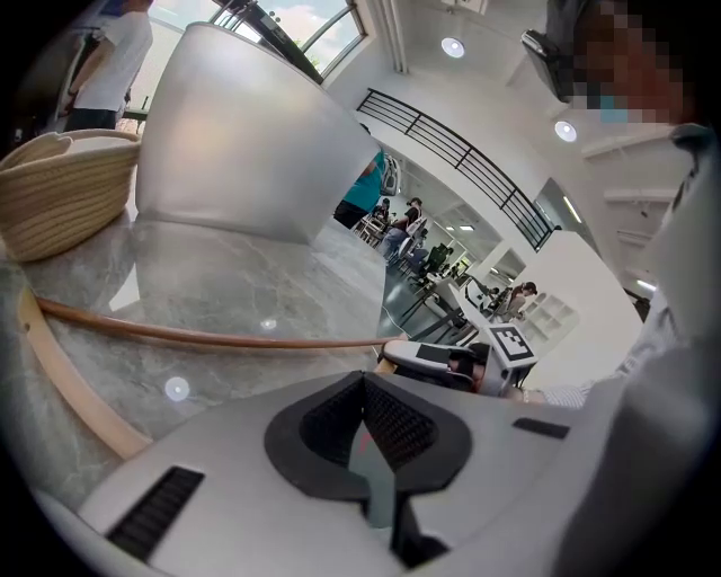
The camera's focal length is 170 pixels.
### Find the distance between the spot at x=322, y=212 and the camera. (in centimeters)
around 30.7 cm

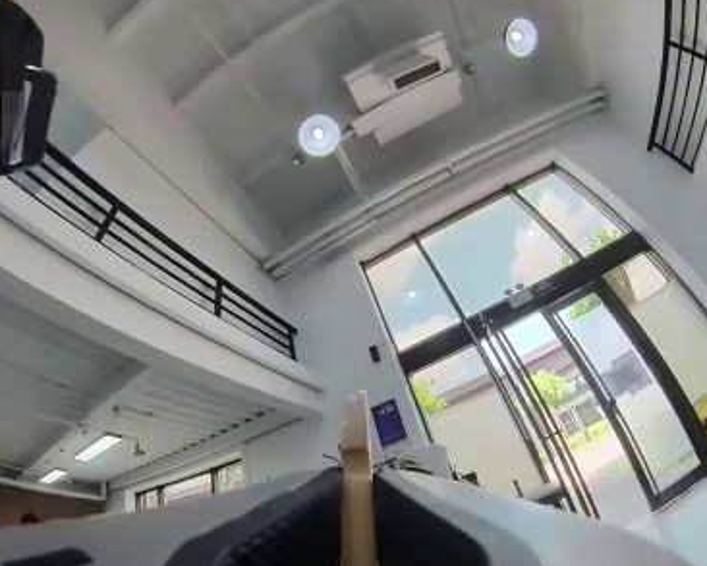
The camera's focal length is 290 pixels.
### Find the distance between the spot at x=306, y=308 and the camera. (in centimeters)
around 430.9 cm

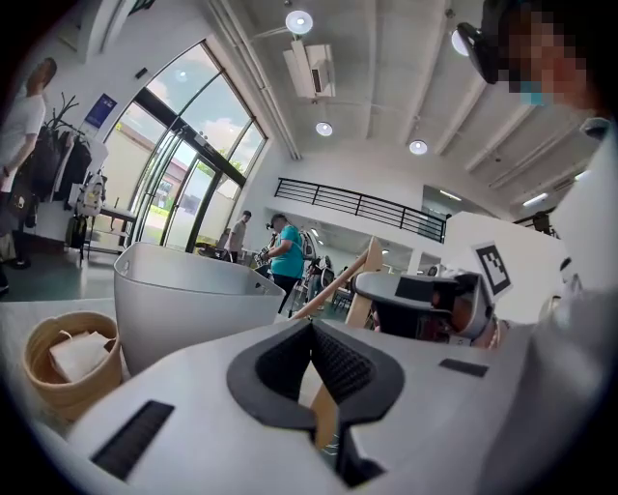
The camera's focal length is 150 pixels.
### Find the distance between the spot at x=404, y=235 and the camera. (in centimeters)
around 399.7 cm

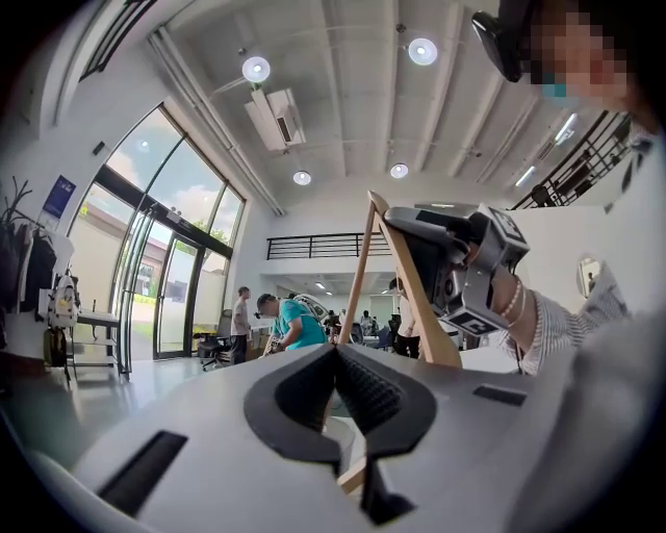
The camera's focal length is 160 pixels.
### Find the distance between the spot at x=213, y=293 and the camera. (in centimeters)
around 329.2 cm

